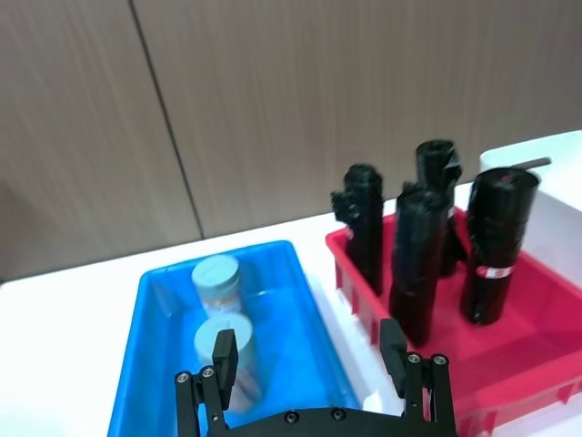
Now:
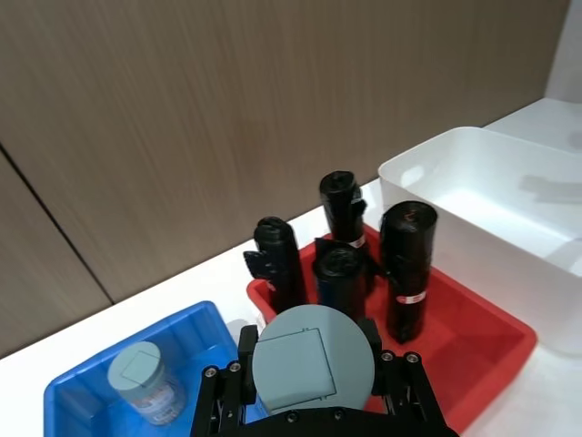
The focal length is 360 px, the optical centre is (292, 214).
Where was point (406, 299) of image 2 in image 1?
[486, 272]
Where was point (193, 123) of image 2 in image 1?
[306, 85]
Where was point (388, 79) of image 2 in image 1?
[509, 75]
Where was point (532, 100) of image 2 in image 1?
out of view
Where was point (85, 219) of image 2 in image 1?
[198, 154]
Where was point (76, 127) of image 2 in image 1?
[211, 70]
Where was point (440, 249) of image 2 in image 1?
[536, 242]
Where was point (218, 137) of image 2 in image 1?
[326, 102]
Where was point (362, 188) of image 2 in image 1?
[458, 186]
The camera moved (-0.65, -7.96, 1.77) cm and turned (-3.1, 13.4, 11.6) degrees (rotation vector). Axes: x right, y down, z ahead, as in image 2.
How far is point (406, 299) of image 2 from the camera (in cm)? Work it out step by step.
Same point in image 1: (486, 272)
Lens distortion: small
With the camera's turn undone = (486, 272) rotated by (3.1, -13.4, -11.6) degrees = (393, 220)
Parallax in y = 220 - 299 = -79 px
Pixels from centre = 220 - 214 = 6 px
Depth = (focal length · move down - pixels from centre · move ahead) / parallax = (360 · (-7.96) - 6 · 1.77) / (-79) = (-2865.6 - 10.62) / (-79) = -2876.22 / (-79) = 36.4 cm
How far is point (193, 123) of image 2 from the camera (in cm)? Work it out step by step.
Same point in image 1: (306, 85)
Lens distortion: small
With the camera's turn undone = (306, 85) rotated by (3.1, -13.4, -11.6) degrees = (191, 67)
Parallax in y = 67 - 123 = -56 px
Pixels from centre = 67 - 214 = -147 px
Depth = (focal length · move down - pixels from centre · move ahead) / parallax = (360 · (-7.96) - (-147) · 1.77) / (-56) = (-2865.6 - (-260.19)) / (-56) = -2605.41 / (-56) = 46.5 cm
